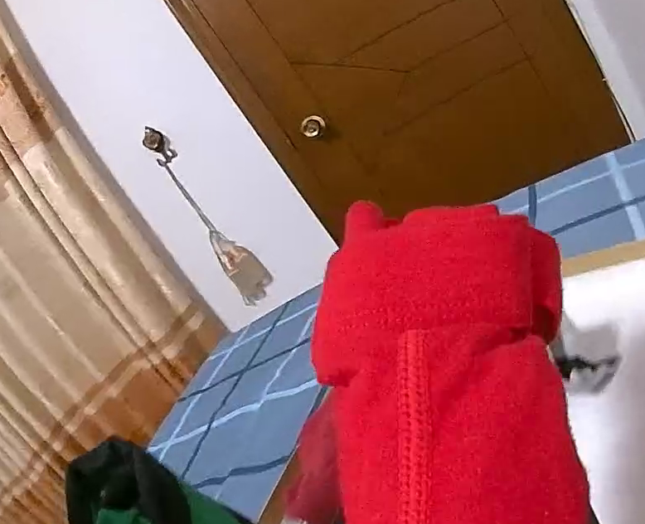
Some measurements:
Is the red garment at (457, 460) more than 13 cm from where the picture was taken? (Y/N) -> N
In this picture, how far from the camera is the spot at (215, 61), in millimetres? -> The spot at (215, 61) sits about 1485 mm away.
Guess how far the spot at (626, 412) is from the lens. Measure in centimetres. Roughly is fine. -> About 22 cm.
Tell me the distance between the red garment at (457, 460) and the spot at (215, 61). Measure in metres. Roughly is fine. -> It's about 1.60 m.
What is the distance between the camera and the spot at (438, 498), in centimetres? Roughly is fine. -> I'd estimate 8 cm.
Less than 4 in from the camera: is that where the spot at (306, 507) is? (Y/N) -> N
